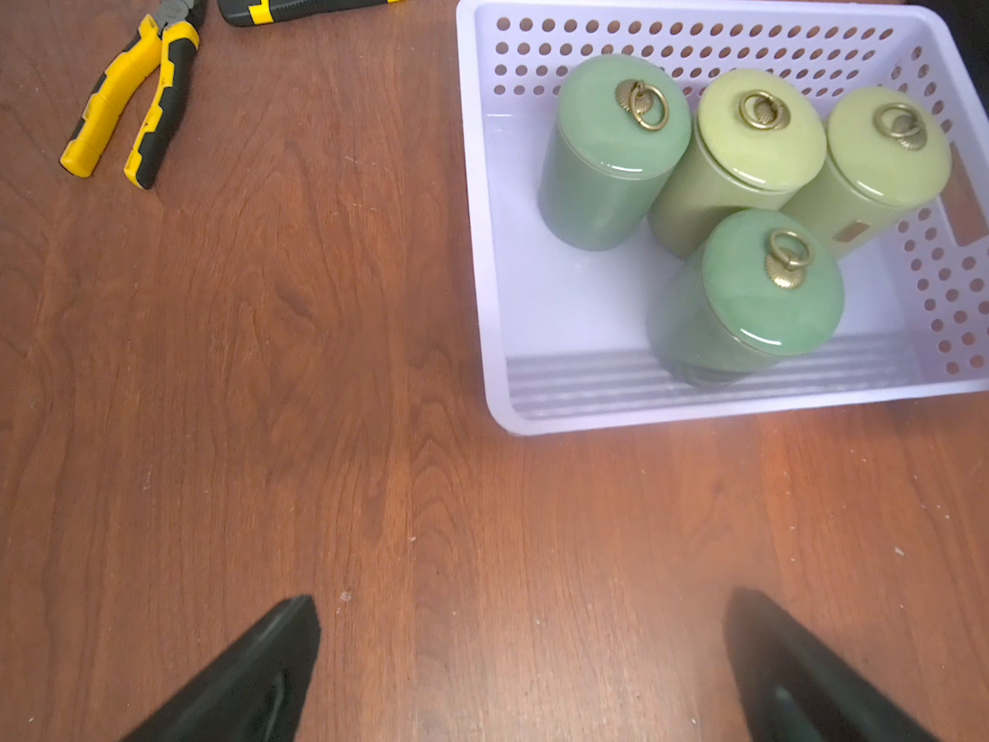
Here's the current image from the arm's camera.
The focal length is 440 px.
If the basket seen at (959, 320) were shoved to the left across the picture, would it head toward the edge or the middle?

the middle

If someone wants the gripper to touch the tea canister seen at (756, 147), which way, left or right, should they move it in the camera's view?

right

